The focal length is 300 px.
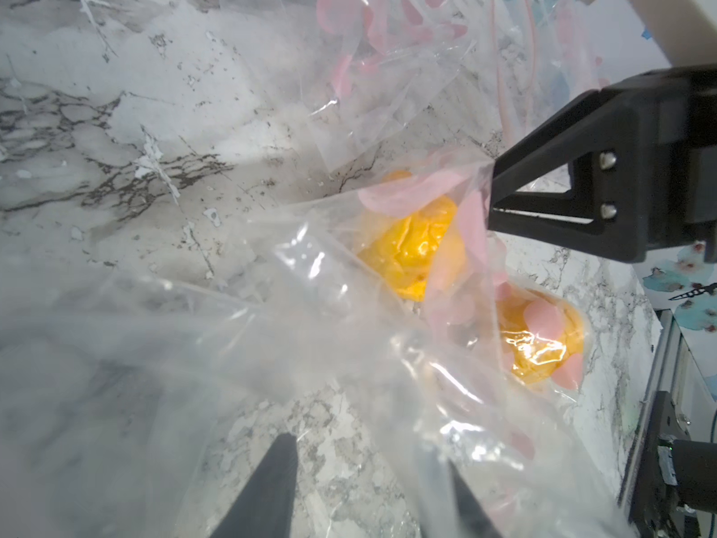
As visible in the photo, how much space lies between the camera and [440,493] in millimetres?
69

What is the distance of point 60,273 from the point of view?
116 millimetres

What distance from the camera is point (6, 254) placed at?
0.359 ft

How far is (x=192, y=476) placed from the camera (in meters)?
0.121

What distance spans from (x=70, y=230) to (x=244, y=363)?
0.292 feet

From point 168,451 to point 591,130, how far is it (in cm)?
21.0

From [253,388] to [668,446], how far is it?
1.509ft

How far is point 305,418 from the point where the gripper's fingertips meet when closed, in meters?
0.066

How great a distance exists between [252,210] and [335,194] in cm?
5.9

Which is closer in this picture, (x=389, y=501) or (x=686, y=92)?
(x=686, y=92)

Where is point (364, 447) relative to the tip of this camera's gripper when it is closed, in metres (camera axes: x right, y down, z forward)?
(0.006, 0.041, 0.071)

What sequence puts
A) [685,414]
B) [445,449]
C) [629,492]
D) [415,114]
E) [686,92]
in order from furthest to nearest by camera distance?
[685,414]
[629,492]
[415,114]
[445,449]
[686,92]

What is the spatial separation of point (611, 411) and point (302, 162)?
1.309ft

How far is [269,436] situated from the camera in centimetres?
14.1

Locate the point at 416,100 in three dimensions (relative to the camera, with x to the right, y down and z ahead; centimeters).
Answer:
(5.5, -14.8, 28.8)

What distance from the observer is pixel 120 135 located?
142 mm

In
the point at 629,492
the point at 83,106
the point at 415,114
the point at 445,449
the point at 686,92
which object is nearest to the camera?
the point at 686,92

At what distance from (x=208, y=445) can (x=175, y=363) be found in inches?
1.42

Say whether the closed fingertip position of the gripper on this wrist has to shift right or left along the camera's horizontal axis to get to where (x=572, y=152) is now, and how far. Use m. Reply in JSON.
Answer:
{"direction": "right", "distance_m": 0.094}

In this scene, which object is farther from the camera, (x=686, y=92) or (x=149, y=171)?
(x=149, y=171)

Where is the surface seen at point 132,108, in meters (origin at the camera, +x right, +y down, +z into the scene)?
(-0.112, -0.074, 0.148)

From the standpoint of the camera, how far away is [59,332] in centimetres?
11.2

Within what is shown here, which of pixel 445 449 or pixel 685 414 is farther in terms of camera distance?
pixel 685 414

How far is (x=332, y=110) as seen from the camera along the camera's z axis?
0.734 ft

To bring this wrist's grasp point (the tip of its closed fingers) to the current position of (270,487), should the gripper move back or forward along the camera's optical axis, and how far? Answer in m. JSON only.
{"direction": "back", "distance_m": 0.026}

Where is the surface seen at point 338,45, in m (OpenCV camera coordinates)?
(-0.017, -0.169, 0.247)

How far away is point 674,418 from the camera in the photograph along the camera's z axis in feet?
1.299
